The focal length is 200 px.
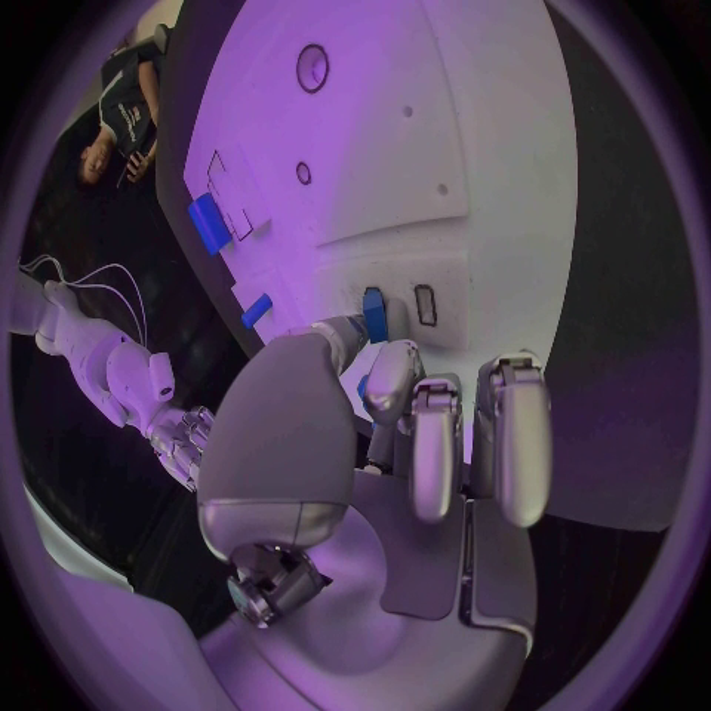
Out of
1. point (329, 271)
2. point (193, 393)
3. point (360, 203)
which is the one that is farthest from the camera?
point (193, 393)

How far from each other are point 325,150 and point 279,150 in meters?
0.044

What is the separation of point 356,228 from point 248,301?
8.83 inches

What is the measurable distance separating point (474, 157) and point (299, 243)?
0.448 ft

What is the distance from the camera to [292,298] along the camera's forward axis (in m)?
0.213

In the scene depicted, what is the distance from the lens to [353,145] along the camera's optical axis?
0.081 metres

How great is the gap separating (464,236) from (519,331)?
56 mm

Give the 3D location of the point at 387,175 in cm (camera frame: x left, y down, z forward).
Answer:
(-1.3, -7.1, 8.3)

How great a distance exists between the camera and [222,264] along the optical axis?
11.21 inches

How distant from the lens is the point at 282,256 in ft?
0.585

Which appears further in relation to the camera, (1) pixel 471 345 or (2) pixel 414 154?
(1) pixel 471 345

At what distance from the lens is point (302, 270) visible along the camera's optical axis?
0.174m

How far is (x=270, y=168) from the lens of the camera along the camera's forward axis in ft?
0.390

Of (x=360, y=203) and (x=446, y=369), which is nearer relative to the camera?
(x=360, y=203)

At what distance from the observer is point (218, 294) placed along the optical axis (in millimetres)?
406

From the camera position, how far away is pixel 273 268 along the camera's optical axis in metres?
0.200

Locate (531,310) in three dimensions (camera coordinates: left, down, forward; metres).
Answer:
(-0.094, -0.020, 0.085)

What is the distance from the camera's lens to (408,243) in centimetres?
10.7

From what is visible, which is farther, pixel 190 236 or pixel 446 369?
pixel 190 236

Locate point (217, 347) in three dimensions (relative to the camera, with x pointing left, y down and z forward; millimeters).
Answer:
(810, -39, 964)

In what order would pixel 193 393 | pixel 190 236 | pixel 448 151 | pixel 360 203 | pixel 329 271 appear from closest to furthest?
pixel 448 151
pixel 360 203
pixel 329 271
pixel 190 236
pixel 193 393

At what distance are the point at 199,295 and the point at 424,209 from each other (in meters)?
1.175

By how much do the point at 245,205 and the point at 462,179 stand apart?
0.532 ft
